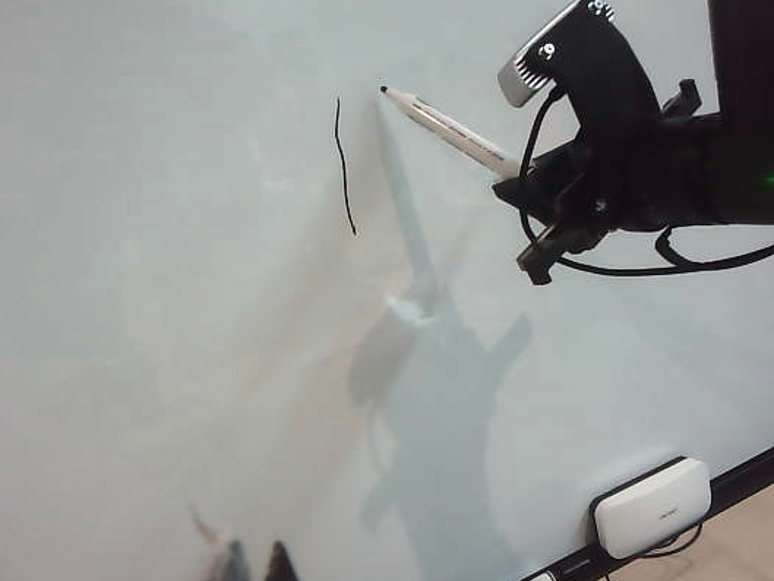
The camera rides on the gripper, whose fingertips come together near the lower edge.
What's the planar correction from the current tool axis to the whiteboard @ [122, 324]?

Shift 136 millimeters to the left and 169 millimeters down.

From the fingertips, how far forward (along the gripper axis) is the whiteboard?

Roughly 346 millimeters ahead of the tips.

